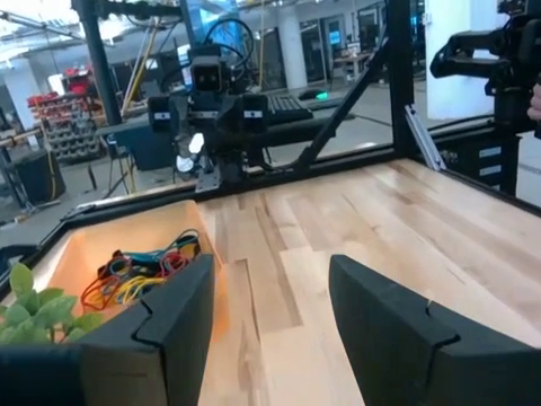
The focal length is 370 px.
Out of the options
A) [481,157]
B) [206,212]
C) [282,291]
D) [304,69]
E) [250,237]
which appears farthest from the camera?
[304,69]

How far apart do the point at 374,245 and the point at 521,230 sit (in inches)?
5.11

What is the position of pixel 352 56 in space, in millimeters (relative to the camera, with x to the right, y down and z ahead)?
(694, -1257, 3213)

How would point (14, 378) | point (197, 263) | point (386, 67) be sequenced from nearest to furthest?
point (14, 378) → point (197, 263) → point (386, 67)

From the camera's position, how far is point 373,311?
0.080m

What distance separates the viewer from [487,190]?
426 mm

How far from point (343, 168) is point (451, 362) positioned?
492 millimetres

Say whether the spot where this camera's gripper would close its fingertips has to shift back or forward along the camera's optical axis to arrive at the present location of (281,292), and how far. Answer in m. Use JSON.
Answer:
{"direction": "forward", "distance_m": 0.216}

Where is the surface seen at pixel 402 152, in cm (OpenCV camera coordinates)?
(19.5, -7.5, 56.0)

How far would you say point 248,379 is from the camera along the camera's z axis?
0.824 feet

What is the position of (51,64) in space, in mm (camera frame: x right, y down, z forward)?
(-2115, -1334, 3338)

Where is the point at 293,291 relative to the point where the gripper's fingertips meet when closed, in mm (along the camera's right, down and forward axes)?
(19, 58, 216)

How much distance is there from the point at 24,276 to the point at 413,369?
0.258 meters

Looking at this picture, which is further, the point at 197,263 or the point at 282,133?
the point at 282,133

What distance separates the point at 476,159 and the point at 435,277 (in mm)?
470

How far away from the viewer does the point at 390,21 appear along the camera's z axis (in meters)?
0.603

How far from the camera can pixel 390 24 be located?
1.983 feet

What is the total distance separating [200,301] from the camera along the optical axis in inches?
3.18

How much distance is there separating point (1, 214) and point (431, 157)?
3500 mm

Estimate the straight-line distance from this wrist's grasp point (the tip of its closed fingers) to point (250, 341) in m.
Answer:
0.193

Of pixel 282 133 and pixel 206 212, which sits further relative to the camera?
pixel 282 133

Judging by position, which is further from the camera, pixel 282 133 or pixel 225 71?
pixel 282 133

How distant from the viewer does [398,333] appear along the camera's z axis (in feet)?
0.233

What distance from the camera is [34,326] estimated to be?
0.187 m

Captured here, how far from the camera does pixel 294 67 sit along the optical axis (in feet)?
10.322

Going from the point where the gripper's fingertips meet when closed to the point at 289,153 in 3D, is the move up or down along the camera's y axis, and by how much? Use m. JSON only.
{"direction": "up", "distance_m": 0.107}

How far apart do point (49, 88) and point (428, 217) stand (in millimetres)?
3954
